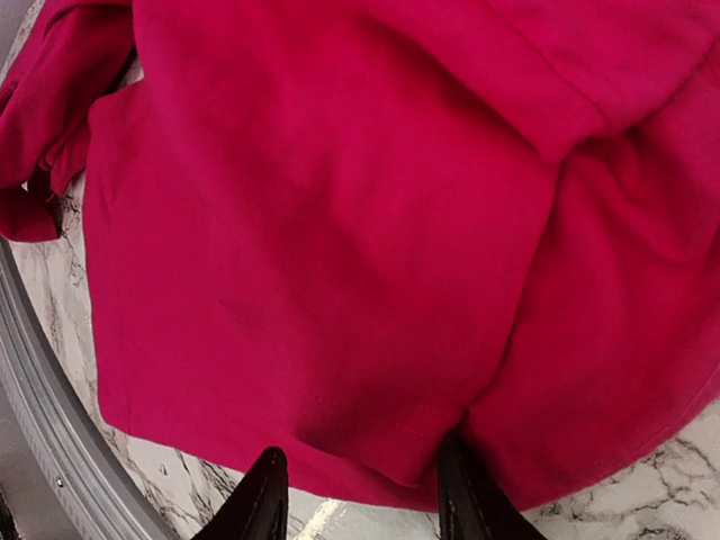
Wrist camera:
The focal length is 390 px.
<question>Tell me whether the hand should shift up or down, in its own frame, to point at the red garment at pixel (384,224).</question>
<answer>up</answer>
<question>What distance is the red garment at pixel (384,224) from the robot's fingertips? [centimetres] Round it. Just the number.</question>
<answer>6</answer>
